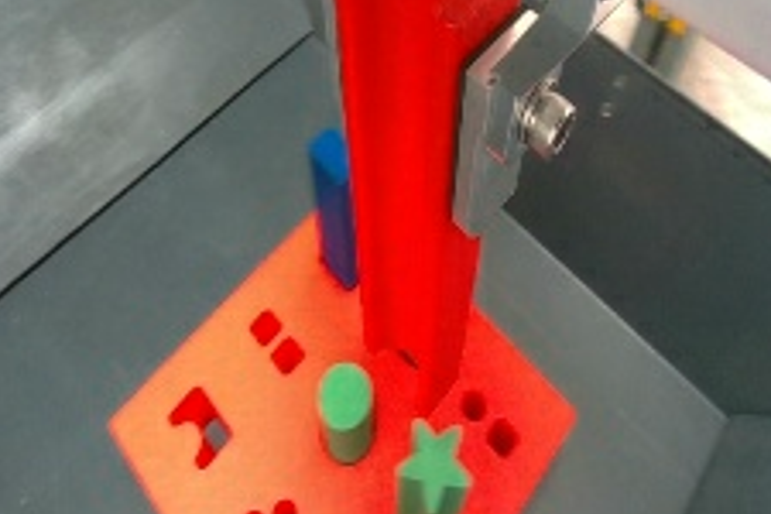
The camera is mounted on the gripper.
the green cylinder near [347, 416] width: 3.1 centimeters
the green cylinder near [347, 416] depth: 31.8 centimeters
